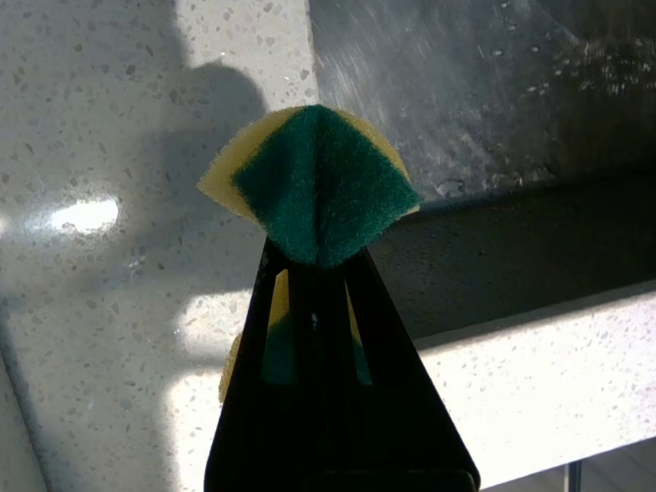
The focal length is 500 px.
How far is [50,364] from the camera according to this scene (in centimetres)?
20.5

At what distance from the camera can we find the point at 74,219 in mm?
194

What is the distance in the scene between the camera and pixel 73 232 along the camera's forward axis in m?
0.195

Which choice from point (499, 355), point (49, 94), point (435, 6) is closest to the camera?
point (49, 94)

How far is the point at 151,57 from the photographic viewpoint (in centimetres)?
19.0

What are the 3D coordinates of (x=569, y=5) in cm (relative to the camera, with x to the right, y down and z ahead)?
(21.9, -22.2, 49.1)

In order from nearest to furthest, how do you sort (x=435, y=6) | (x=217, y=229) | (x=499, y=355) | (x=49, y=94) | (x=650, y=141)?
(x=49, y=94), (x=217, y=229), (x=499, y=355), (x=435, y=6), (x=650, y=141)

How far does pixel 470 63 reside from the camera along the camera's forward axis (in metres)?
0.472

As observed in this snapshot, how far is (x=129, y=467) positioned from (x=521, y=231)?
1.115ft

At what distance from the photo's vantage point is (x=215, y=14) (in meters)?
0.194

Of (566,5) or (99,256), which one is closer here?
(99,256)

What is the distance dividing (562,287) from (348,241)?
0.286 meters

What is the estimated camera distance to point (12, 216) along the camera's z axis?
0.612 ft

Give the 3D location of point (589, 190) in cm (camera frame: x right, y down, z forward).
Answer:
(24.5, -5.2, 50.7)

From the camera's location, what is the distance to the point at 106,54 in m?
0.185

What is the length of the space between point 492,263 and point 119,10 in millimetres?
288

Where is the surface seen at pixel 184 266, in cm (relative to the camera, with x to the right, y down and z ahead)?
(-6.5, 0.9, 21.4)

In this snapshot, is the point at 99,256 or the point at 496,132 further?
the point at 496,132

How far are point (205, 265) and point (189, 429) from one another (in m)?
0.083

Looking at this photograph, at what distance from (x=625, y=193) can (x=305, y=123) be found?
49.8 centimetres

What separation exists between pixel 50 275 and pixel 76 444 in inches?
3.27

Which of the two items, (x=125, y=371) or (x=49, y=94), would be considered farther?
(x=125, y=371)

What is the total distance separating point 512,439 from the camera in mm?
299
